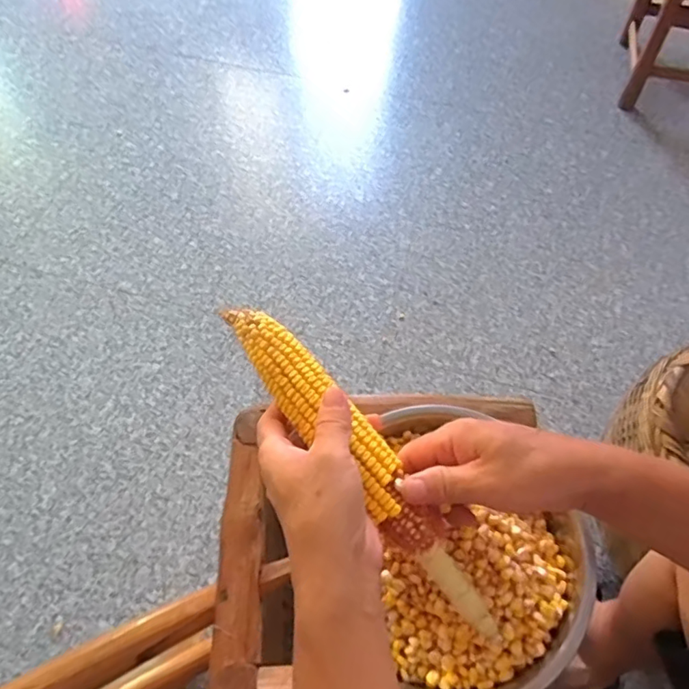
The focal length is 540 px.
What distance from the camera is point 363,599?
0.303 metres

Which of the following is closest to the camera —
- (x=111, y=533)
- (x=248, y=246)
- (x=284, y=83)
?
(x=111, y=533)

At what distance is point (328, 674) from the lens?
275mm

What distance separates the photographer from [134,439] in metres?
0.879

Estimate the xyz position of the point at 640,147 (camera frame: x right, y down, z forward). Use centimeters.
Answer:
(70.7, -47.0, 128.4)

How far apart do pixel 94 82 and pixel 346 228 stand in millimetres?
758

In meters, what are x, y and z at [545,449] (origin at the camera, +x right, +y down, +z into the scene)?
(0.130, 0.068, 0.347)

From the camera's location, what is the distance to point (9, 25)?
1401mm

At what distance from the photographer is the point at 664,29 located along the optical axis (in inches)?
47.30

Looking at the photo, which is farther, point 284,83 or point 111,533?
point 284,83

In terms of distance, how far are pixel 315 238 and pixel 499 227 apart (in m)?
0.395

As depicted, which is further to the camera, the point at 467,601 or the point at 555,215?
the point at 555,215

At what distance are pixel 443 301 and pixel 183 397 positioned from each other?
51.7 centimetres

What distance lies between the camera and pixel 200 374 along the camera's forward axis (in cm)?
94.3

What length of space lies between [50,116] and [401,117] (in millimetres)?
822

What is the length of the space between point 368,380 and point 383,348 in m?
0.071

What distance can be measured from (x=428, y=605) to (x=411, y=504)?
0.098m

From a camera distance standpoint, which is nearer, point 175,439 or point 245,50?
point 175,439

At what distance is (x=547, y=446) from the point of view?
13.73 inches

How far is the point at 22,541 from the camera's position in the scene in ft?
2.593

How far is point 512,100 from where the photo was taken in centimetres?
135.3

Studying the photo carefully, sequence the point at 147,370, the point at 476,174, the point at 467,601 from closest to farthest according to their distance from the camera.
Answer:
the point at 467,601
the point at 147,370
the point at 476,174

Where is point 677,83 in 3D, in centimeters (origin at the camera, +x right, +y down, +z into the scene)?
(79.9, -62.5, 128.6)
